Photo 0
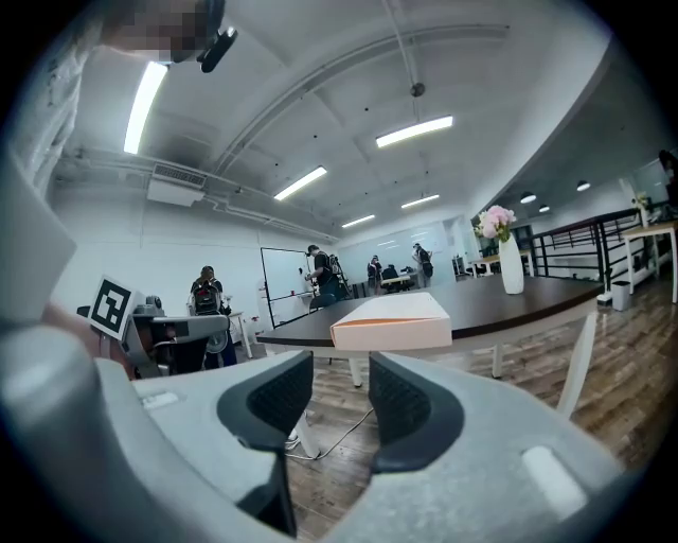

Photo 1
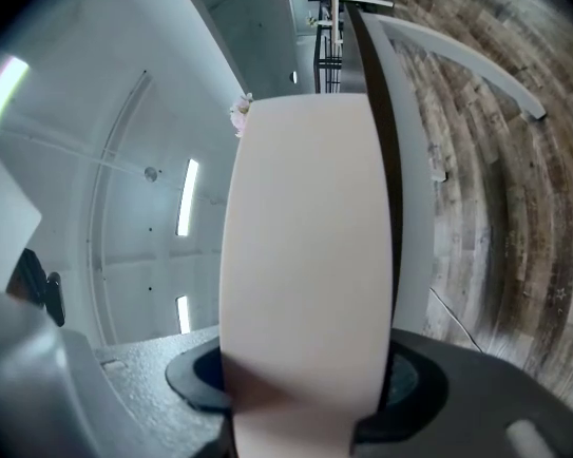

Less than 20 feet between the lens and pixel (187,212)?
yes
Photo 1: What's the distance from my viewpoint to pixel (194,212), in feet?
11.8
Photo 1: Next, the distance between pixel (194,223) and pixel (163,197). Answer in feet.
3.4
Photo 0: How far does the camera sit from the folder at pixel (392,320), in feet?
1.0
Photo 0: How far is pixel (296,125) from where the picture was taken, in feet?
7.2
